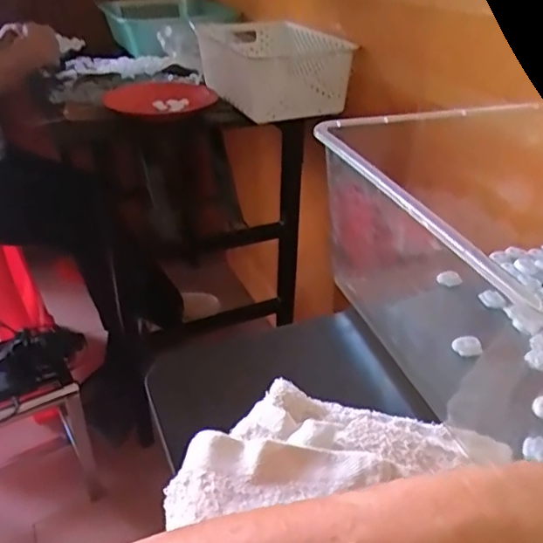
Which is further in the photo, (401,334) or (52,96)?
(52,96)

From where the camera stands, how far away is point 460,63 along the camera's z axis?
3.473ft

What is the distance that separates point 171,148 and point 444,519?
3.340ft

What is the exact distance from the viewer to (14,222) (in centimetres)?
125.0

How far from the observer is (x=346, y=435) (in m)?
0.355

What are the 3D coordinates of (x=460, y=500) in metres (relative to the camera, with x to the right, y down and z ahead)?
(0.074, 0.090, 0.223)

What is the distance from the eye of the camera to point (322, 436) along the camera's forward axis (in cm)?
34.7

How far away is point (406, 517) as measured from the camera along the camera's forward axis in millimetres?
227

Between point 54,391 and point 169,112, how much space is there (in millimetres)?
554

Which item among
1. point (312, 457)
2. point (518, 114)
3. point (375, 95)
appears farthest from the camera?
point (518, 114)

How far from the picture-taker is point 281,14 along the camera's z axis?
4.163ft

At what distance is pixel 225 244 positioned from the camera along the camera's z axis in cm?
116.0

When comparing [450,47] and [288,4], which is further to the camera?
[288,4]

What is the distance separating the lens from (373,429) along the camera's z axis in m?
0.362

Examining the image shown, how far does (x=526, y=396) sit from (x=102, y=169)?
1039 mm

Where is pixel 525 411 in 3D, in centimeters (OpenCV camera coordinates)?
(17.5, 9.6, 39.1)

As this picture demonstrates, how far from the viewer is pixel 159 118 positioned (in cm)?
101.9

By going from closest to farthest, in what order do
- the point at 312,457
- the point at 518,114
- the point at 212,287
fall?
the point at 312,457 → the point at 518,114 → the point at 212,287

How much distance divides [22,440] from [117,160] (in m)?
0.690

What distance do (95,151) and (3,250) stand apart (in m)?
0.296

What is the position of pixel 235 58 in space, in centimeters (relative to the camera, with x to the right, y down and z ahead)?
(-7.6, -44.6, 119.6)

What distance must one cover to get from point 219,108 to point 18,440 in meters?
0.899

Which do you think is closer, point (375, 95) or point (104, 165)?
point (375, 95)
